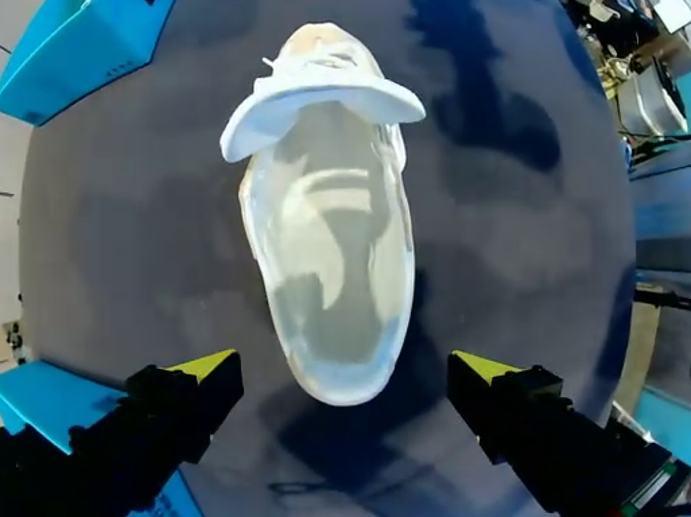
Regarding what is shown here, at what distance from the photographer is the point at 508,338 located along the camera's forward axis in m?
0.24

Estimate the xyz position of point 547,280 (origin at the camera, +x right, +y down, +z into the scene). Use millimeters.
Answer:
(211, 25, 244)

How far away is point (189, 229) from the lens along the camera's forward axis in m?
0.24

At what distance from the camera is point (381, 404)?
0.808 feet

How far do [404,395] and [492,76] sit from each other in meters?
0.35

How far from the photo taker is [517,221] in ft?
0.79

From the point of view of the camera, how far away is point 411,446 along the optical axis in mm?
248

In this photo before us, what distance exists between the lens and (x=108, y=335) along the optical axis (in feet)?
0.79

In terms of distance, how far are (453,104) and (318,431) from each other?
1.152 feet

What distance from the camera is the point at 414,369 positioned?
0.24 meters

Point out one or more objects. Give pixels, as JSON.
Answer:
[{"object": "white shoe", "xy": [329, 216]}]

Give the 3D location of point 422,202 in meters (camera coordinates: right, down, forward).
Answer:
(0.067, -0.049, 0.241)

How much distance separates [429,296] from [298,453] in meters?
0.21

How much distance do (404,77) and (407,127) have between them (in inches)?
2.29

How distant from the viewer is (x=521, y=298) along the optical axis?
0.801 feet
